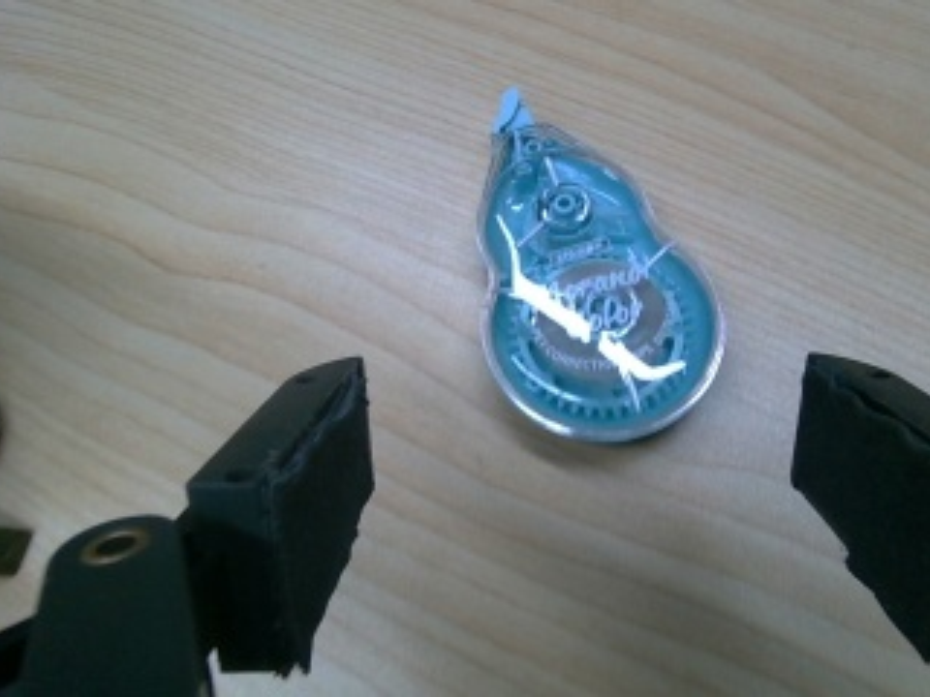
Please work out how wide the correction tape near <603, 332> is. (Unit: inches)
1.9 in

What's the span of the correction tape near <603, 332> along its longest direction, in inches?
2.8 in

